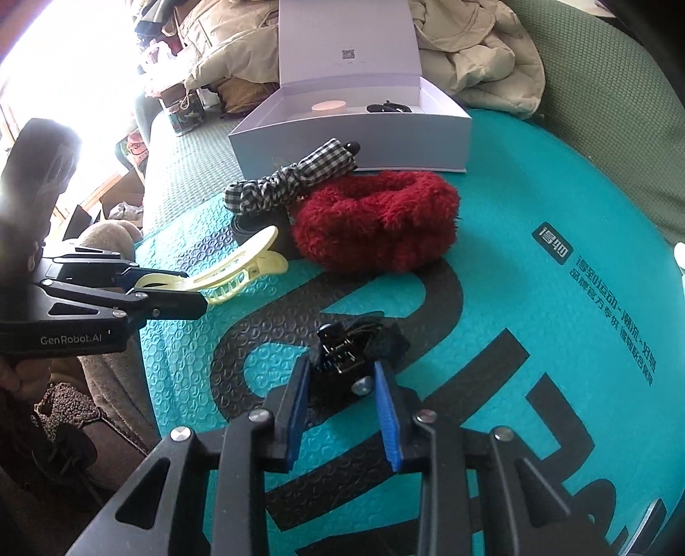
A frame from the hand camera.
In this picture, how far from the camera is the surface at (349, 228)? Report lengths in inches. Roughly 5.7 inches from the viewpoint.
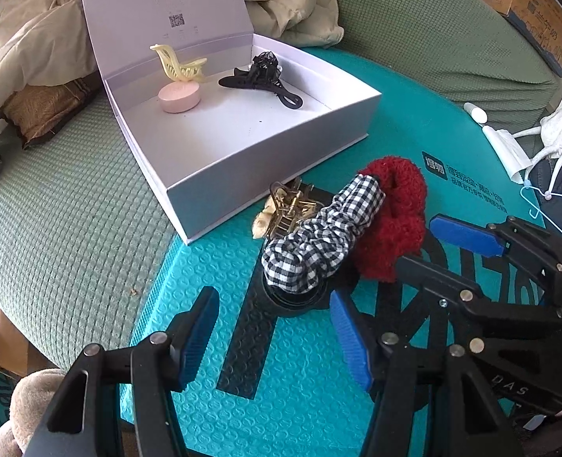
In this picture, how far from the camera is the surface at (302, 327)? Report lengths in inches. Roughly 6.0 inches from the viewpoint.
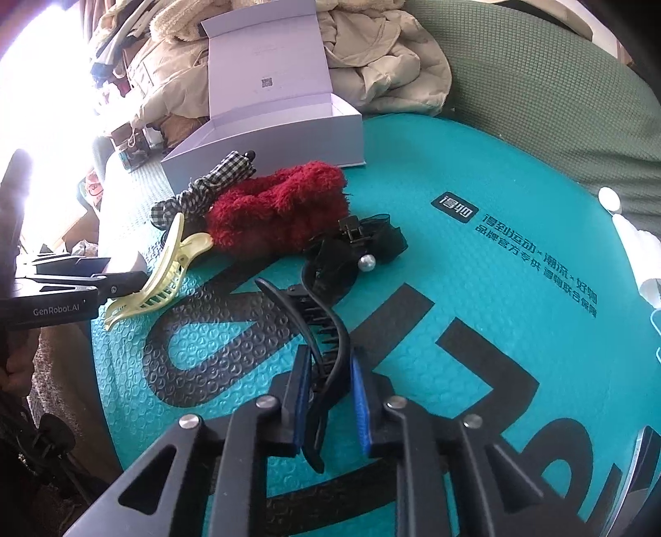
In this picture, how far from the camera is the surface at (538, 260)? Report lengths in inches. Roughly 6.4 inches from the viewpoint.
